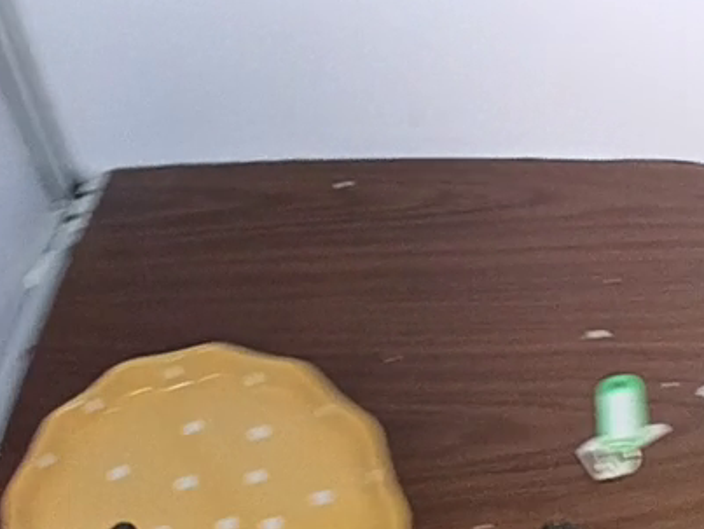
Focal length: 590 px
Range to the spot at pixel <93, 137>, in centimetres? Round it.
About 46 cm from the camera.
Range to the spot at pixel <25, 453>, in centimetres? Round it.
About 29 cm from the camera.
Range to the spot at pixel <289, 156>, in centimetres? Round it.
About 47 cm from the camera.
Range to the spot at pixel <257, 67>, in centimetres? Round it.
About 41 cm from the camera.
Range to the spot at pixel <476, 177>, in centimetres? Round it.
About 44 cm from the camera.
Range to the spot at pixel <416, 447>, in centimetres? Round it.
About 29 cm from the camera.
